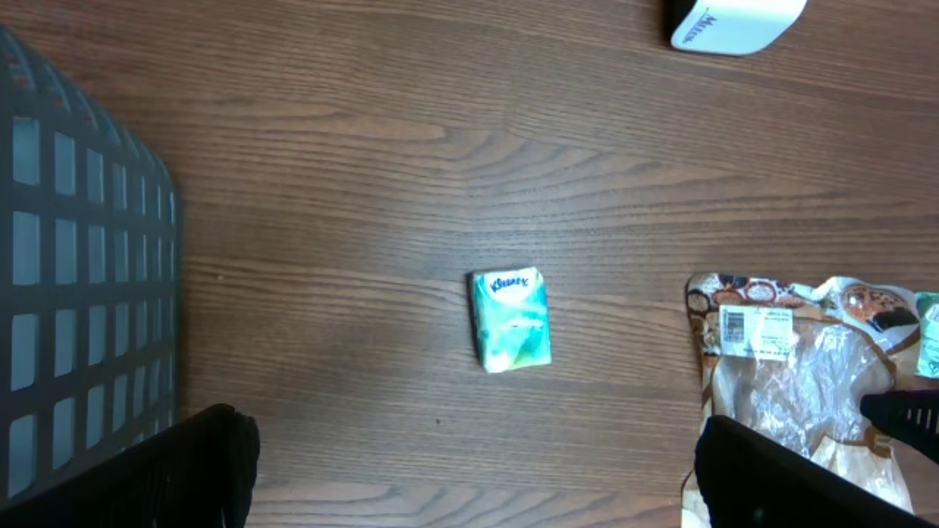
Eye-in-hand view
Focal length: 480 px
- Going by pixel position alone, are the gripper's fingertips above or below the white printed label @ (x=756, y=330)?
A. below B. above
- A
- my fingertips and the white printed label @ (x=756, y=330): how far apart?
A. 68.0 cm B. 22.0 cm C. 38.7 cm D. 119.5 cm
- C
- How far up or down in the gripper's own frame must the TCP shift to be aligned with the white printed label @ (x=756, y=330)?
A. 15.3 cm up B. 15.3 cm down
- B
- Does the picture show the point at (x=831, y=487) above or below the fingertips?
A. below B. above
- A
